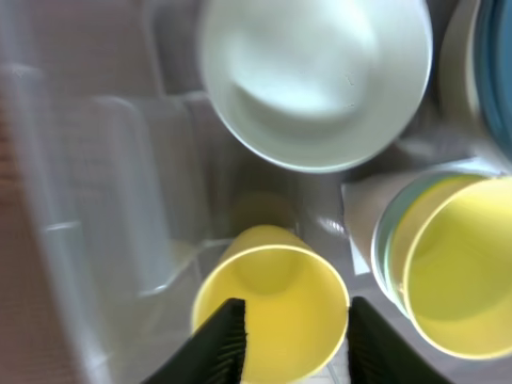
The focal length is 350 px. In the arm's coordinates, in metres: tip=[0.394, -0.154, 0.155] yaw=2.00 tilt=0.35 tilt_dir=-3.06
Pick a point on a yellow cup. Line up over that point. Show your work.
Yellow cup: at (483, 262)
Going straight down, the gripper lands at: (259, 209)
Gap right in the picture ≈ 0.116 m
Gap up in the picture ≈ -0.015 m
Picture right, in the arm's axes = (cos(yaw), sin(yaw)) = (cos(2.00), sin(2.00)) = (-0.416, 0.909)
Picture up, in the arm's axes = (-sin(yaw), cos(yaw)) = (-0.909, -0.416)
Move = gap right × picture right + gap up × picture up = 0.116 × (-0.416, 0.909) + (-0.015) × (-0.909, -0.416) = (-0.035, 0.112) m
New position = tip + move = (0.394, -0.154) + (-0.035, 0.112) = (0.359, -0.042) m
Length of the move = √((-0.035)² + 0.112²) = 0.117 m
Lined up before the move (within 0.02 m)? 0.117 ≥ 0.02, so no
